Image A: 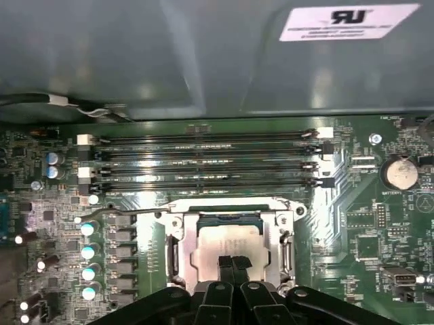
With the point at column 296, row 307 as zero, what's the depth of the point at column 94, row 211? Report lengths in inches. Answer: 3 in
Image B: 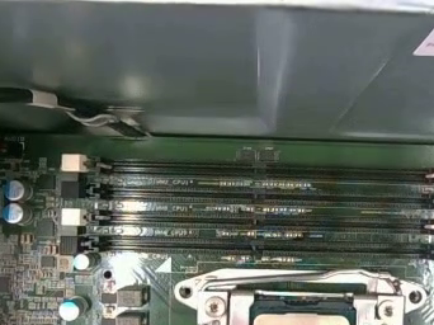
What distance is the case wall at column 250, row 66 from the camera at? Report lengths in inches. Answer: 5 in
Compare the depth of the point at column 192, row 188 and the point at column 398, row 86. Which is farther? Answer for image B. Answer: The point at column 192, row 188
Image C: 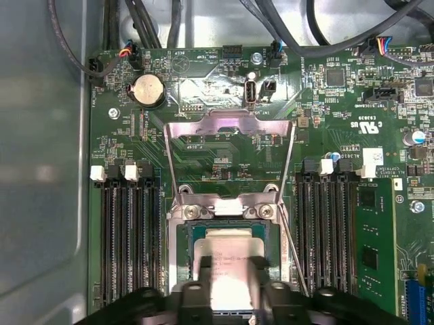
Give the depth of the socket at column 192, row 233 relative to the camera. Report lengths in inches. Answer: 7 in
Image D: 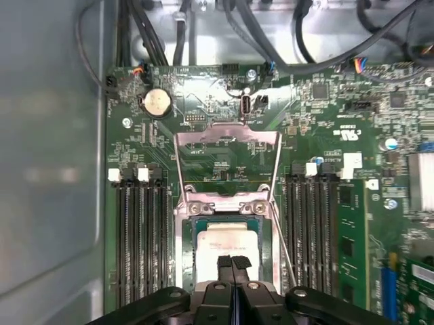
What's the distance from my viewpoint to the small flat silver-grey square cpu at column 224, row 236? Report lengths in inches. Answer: 7 in
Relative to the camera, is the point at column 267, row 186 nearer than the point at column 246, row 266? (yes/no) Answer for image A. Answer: No
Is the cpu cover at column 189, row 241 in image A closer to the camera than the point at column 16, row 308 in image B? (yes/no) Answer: Yes
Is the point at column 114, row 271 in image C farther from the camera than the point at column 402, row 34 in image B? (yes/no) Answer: Yes
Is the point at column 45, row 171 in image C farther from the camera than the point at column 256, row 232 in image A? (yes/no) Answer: No
